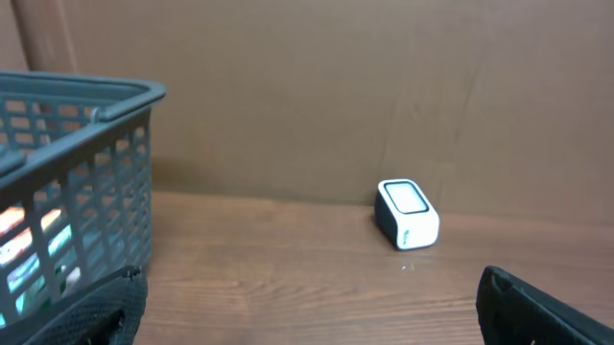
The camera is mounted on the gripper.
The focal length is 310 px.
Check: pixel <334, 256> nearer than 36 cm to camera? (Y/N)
N

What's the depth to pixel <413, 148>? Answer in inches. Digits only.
26.0

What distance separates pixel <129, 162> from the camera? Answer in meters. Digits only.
0.363

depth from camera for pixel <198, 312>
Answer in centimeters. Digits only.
42.8

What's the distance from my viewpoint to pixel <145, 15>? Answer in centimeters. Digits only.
57.2

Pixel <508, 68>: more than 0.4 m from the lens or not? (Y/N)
Y

